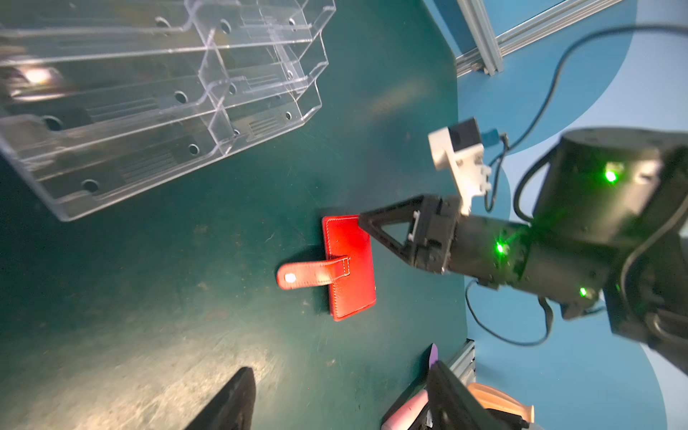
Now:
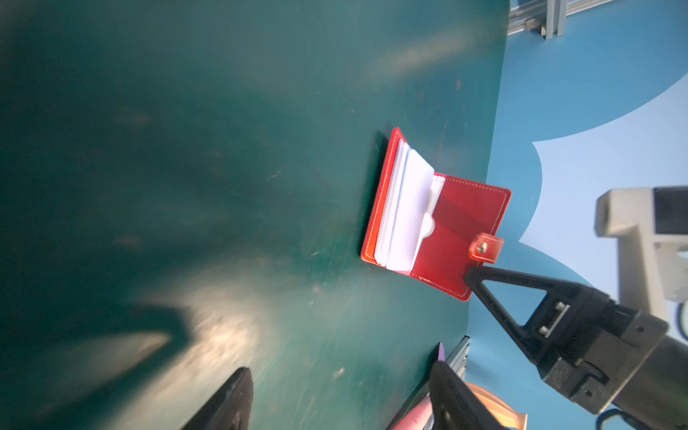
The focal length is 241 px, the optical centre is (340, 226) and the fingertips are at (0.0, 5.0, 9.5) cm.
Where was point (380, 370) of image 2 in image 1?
[370, 364]
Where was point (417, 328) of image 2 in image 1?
[408, 331]
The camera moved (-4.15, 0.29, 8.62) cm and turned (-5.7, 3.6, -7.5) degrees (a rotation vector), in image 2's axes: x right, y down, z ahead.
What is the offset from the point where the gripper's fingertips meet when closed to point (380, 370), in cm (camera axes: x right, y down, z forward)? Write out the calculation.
Same point in image 1: (370, 364)
Lens distortion: small
With the camera's turn undone = (370, 364) rotated by (5.7, -3.6, 7.5) degrees = (338, 335)
Parallax in x = 338 − 380 = -42 px
Pixels from centre = 338 − 340 = -2 px
Depth = (focal length × move right − pixels from centre × move ahead) / parallax = (241 × (-4.15) − (-2) × 8.62) / (-42) = (-1000.15 − (-17.24)) / (-42) = -982.91 / (-42) = 23.4 cm
Right of the camera ≈ 3.9 cm
Down from the camera ≈ 13.1 cm
From the fingertips = (right, down, depth) − fingertips = (3.9, 13.1, 23.4) − (0.0, 5.0, 9.5) = (3.9, 8.1, 13.9) cm
Would the fingertips close on that exact spot? no
